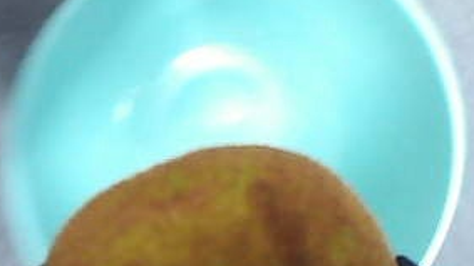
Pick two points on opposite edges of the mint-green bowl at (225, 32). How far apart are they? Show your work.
Real span ≈ 12.1 cm
Edge pixels: (12, 95), (459, 93)
Span in pixels = √((459 - 12)² + (95 - 93)²) = 447 px
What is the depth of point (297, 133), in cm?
25.1
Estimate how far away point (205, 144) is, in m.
0.254
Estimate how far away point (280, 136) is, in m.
0.255
